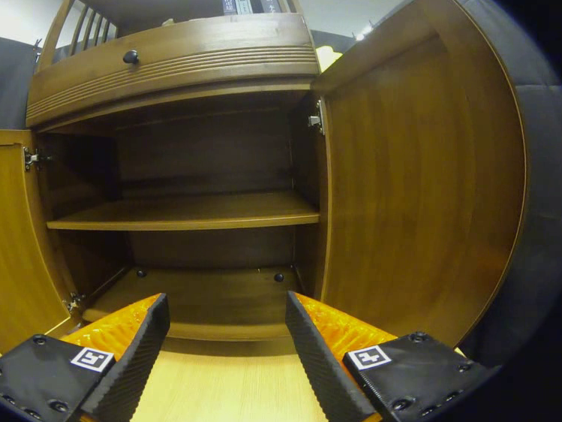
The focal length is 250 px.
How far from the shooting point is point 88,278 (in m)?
0.446

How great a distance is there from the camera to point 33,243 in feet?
0.929

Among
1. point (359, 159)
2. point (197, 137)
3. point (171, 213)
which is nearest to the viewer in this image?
point (359, 159)

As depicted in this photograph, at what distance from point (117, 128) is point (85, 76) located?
13.46 inches

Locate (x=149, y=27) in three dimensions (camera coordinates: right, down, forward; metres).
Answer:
(-0.348, -0.624, 0.436)

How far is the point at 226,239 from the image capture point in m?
0.706

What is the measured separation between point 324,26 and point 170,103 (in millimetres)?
1305

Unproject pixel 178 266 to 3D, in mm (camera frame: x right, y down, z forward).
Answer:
(-321, 209, 715)

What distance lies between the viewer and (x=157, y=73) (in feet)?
0.891

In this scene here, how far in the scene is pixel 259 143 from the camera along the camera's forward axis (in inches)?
25.30

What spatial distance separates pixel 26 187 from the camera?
266 millimetres

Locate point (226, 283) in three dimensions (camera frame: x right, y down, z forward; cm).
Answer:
(-14.3, 23.0, 63.2)

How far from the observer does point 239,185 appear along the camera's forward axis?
2.178 feet

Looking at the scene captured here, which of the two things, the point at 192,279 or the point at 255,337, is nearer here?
the point at 255,337

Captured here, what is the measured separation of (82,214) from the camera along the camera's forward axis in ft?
1.296

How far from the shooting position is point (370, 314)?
236 mm

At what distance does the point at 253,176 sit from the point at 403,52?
0.566 metres

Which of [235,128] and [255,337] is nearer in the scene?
[255,337]

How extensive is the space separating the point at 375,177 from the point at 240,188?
1.609ft

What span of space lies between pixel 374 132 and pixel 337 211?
142mm

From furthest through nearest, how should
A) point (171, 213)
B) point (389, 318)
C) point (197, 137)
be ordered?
point (197, 137) > point (171, 213) > point (389, 318)

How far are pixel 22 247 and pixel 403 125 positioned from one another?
1.994 ft

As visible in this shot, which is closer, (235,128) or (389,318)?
(389,318)
